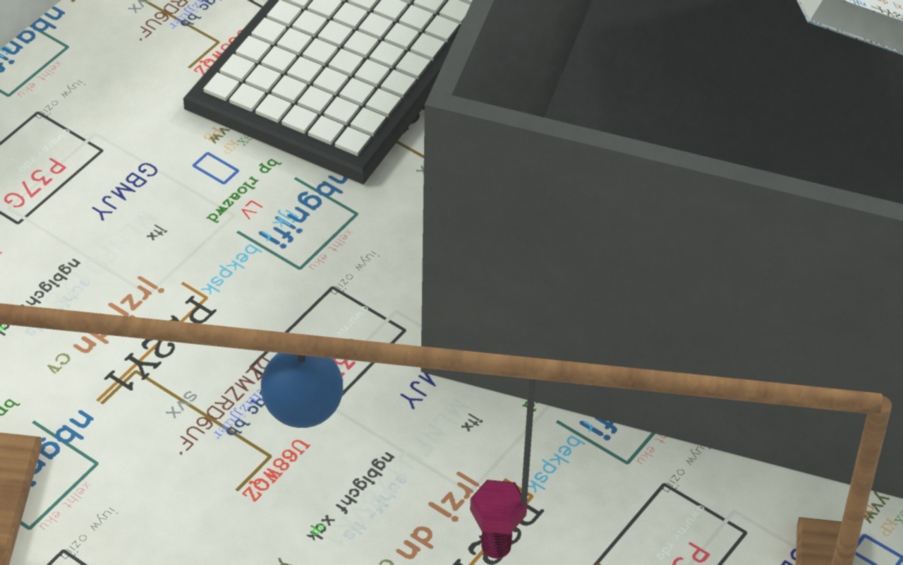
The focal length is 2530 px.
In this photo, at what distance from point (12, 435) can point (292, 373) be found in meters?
0.275

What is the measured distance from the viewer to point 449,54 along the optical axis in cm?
131.7

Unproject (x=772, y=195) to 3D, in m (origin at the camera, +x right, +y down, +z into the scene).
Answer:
(0.160, -0.043, 1.263)

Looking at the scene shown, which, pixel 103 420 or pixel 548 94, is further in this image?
pixel 548 94

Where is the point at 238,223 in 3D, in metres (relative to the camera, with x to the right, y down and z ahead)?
(-0.129, -0.036, 1.533)

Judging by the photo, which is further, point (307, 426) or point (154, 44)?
point (154, 44)

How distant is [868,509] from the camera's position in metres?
1.405

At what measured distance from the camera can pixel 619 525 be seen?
54.92 inches

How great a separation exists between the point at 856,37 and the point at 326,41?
1.170ft

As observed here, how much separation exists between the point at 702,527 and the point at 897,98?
1.178 feet

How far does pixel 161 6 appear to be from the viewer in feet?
5.425

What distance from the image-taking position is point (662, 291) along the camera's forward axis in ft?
4.406

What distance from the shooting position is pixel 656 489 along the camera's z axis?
4.629 feet

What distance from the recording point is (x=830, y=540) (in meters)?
1.376

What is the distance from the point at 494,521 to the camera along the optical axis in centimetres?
126.4

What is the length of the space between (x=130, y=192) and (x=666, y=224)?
15.46 inches

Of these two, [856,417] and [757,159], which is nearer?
[856,417]
